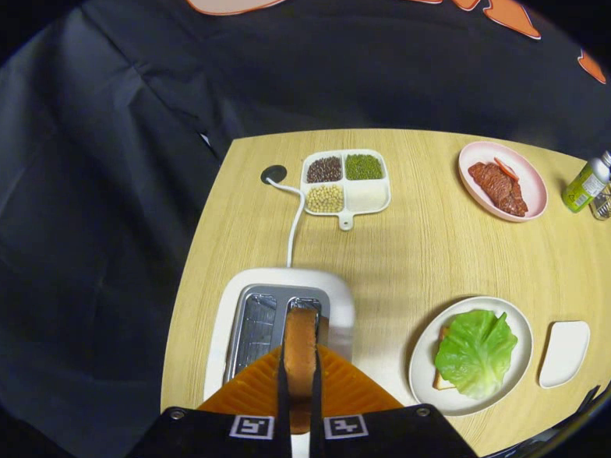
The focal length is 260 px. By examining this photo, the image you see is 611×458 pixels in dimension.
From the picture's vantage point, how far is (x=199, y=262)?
0.457m

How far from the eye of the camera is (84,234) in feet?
1.725

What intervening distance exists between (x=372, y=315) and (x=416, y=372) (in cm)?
11.7

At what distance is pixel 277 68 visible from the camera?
1.773ft

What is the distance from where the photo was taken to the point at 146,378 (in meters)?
0.588

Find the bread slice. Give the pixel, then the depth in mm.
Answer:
(300, 349), 113 mm

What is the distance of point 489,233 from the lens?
0.361 meters

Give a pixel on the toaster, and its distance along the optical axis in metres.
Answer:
[278, 322], 0.215 metres

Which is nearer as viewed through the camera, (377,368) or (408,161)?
(377,368)

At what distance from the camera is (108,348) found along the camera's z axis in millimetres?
508

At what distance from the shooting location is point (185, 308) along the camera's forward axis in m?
0.406

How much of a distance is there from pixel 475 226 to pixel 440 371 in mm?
278

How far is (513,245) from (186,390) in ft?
2.072

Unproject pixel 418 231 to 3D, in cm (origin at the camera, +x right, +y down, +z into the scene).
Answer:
(18.6, 0.3, 39.5)

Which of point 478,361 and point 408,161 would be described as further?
point 408,161

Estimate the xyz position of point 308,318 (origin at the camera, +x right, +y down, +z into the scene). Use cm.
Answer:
(0.2, 5.6, 13.1)

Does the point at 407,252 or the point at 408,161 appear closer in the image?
the point at 407,252

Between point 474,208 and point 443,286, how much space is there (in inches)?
7.26

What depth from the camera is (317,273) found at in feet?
0.732
